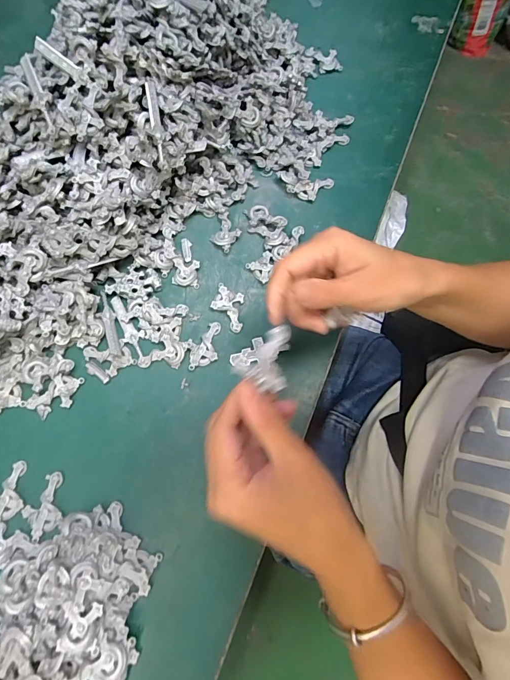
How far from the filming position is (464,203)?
1.284m

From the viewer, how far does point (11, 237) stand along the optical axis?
0.337 metres

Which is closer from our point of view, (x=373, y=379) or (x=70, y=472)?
(x=70, y=472)

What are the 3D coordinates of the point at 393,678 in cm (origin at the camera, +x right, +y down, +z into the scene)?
(8.2, 20.3, 25.6)

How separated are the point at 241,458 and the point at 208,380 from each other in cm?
14.6

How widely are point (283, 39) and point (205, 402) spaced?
0.458 metres

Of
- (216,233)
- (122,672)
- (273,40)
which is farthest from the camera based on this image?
(273,40)

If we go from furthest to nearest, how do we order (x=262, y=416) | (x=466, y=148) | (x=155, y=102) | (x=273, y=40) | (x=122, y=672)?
(x=466, y=148) > (x=273, y=40) > (x=155, y=102) > (x=122, y=672) > (x=262, y=416)

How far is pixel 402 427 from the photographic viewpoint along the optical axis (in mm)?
403

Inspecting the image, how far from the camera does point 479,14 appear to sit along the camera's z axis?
139.1 cm

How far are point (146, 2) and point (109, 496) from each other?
452 mm

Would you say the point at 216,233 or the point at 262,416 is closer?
the point at 262,416

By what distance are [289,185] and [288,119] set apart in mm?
86

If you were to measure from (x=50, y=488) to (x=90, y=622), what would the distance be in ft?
0.340

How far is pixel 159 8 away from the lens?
31.7 centimetres

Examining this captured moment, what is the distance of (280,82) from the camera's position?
41.6cm

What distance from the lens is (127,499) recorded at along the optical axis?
33.3cm

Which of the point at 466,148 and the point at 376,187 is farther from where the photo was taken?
the point at 466,148

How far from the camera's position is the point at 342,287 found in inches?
9.53

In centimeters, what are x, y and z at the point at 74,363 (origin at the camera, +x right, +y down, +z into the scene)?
(-17.3, 2.1, 35.2)

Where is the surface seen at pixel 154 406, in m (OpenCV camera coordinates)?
(-0.095, 0.060, 0.353)

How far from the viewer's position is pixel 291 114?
42.0 cm

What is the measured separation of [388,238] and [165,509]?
760 millimetres
